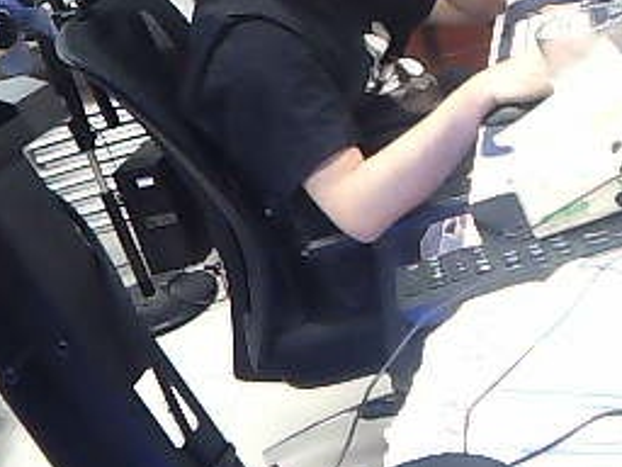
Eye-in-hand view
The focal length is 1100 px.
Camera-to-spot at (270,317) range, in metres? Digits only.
1.63
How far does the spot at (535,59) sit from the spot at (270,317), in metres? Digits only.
0.56
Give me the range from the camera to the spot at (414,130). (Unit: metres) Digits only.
1.40
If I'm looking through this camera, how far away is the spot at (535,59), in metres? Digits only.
1.30
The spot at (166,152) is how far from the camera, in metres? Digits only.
1.56
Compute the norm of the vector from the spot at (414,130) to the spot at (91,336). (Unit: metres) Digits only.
1.06
